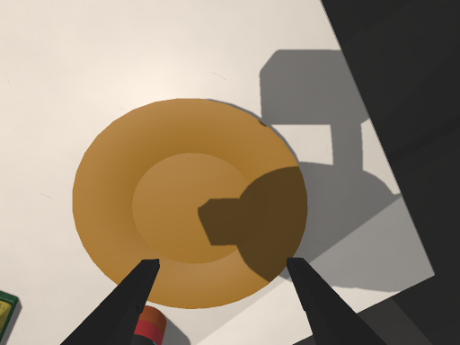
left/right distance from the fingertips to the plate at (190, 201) 2.6 cm left
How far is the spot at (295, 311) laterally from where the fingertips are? 6.9 cm right
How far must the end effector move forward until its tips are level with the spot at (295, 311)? 7.5 cm
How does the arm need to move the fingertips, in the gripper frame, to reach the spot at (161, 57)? 4.0 cm left, 10.1 cm up, 7.3 cm forward
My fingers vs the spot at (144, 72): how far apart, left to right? 5.2 cm left
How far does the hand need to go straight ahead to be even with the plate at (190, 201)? 6.9 cm
